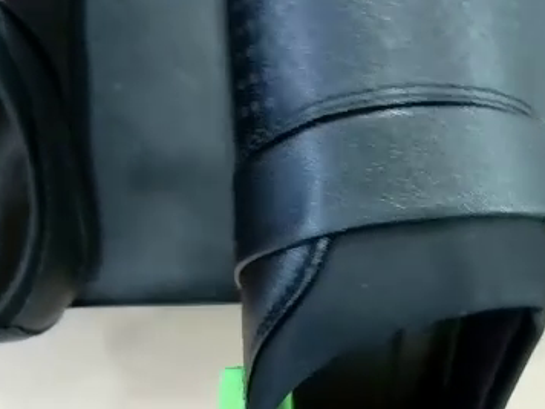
How far does pixel (22,325) sit from pixel (156,299)?
[1] 0.184 m
[2] 0.795 m
[3] 0.089 m
[4] 0.383 m
=> 3
closer one? the stand near (156,103) / pixel (303,351)
[1] the stand near (156,103)
[2] pixel (303,351)
=> 2
what's the real distance pixel (531,403) to the stand near (156,103)
[1] 0.171 m
[2] 0.511 m
[3] 0.295 m
[4] 0.099 m
=> 3
Camera distance of pixel (531,403)?
[1] 0.160 m
[2] 0.079 m
[3] 0.039 m
[4] 0.323 m
=> 4
